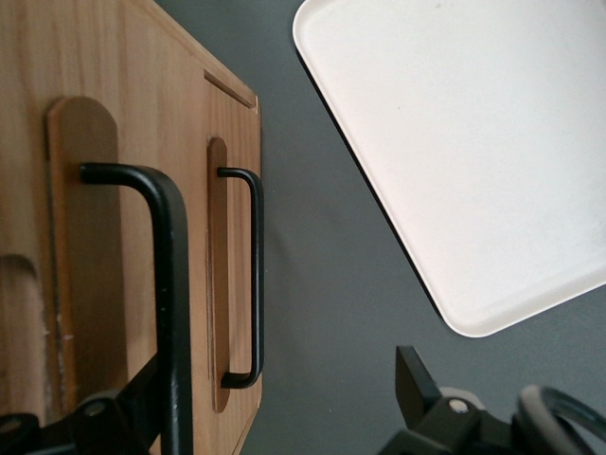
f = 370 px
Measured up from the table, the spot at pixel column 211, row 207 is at fifteen centimetres.
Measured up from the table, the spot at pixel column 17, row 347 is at thirty centimetres.
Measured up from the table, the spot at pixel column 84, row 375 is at twenty-eight centimetres.
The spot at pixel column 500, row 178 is zero centimetres above the table.
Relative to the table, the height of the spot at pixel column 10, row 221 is thirty centimetres.
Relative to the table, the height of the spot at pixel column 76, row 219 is twenty-eight centimetres.
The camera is thirty-eight centimetres above the table.
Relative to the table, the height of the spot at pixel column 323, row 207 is zero centimetres.
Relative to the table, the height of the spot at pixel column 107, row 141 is twenty-six centimetres.
